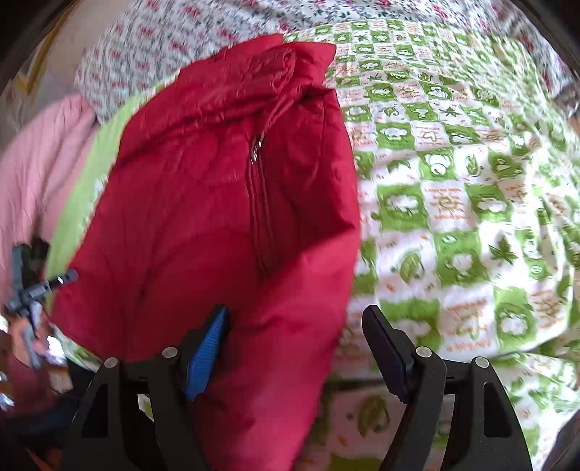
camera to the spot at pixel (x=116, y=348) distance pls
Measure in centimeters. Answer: Estimated at 18.0 centimeters.
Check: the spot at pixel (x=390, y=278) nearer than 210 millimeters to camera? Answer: Yes
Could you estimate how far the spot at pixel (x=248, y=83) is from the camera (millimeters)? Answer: It's roughly 230 millimeters from the lens.
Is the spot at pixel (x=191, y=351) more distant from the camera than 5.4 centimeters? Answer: Yes
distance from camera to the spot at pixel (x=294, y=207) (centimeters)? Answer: Its depth is about 16.1 centimeters.
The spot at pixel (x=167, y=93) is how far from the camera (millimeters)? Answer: Close to 283 millimeters.
